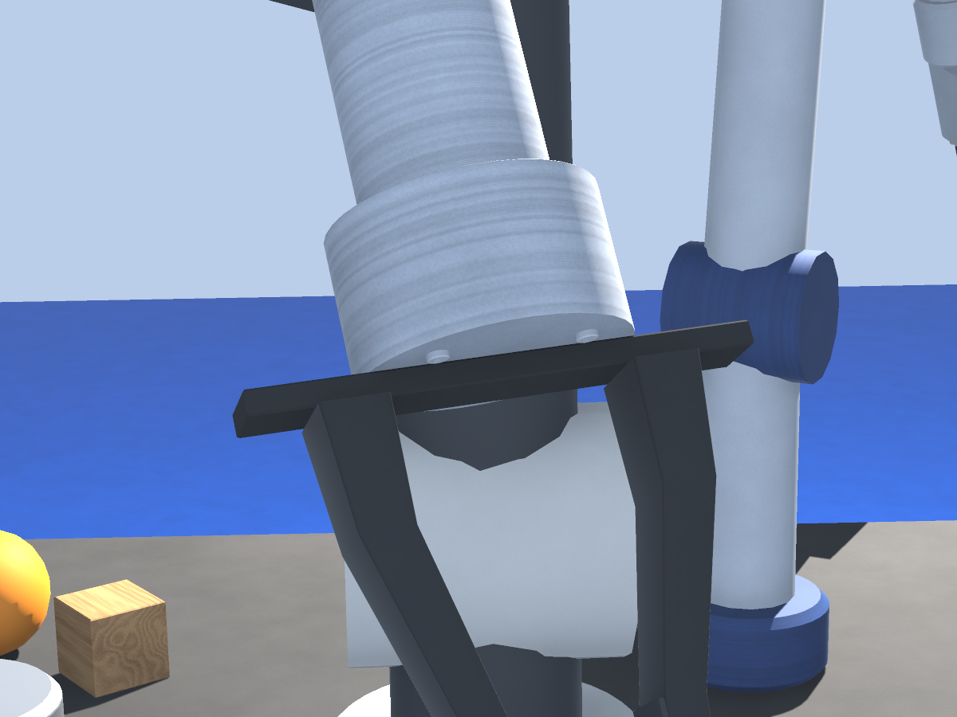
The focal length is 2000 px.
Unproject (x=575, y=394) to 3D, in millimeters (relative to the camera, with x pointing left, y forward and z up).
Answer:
(-36, 742, -13)

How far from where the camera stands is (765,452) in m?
0.880

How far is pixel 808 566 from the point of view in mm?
1050

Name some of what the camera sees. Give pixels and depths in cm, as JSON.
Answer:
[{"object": "block", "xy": [112, 637], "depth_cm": 89.7}]

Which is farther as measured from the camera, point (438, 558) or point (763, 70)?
point (763, 70)

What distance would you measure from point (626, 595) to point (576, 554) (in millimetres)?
24

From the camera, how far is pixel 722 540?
894 millimetres

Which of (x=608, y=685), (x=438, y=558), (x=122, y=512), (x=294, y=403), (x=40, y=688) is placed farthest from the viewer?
(x=122, y=512)

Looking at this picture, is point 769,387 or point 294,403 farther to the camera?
point 769,387

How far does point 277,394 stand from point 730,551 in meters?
0.505

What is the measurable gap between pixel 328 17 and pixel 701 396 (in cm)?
12.1

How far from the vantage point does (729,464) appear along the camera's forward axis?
883 mm

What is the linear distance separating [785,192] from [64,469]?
3165 mm

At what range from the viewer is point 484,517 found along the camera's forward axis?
0.710 meters

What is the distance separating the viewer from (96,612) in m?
0.898

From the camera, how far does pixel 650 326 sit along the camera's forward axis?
4.984m

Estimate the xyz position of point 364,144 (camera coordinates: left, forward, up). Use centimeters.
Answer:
(2.5, 44.2, 4.7)

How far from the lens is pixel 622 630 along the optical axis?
72.7 cm
